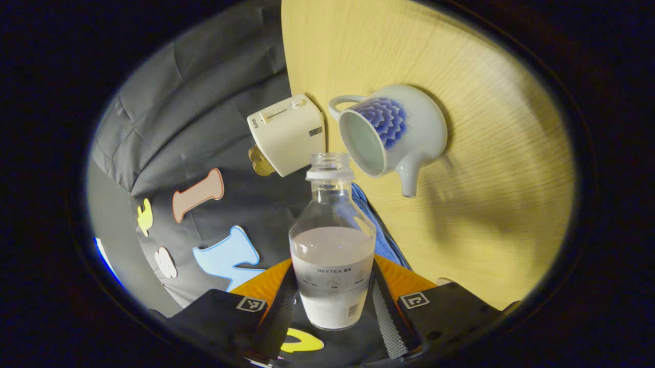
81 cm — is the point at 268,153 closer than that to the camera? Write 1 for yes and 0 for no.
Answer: 1
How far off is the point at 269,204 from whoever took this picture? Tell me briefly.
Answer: 51.7 cm from the camera.
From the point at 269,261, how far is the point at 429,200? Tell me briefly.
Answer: 50.7 cm
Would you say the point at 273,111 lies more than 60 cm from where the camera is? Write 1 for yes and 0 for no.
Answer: 0
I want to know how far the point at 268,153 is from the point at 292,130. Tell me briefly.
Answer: Somewhere around 7.7 cm.
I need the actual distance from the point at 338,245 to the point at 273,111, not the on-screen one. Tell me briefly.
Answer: It comes to 32.1 cm.
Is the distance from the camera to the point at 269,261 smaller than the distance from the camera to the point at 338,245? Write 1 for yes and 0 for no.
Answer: 0
